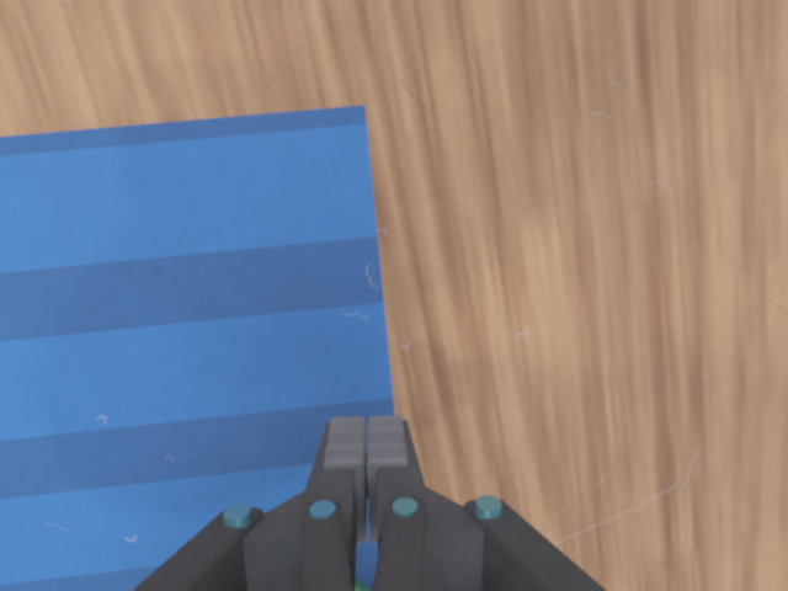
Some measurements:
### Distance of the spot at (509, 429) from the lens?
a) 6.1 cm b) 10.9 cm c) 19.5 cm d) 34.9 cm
c)

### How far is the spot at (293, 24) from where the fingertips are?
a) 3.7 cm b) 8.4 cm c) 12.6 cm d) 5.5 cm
c)

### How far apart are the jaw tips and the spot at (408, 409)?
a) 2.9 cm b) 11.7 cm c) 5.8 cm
c)

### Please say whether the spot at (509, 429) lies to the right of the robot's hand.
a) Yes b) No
a)

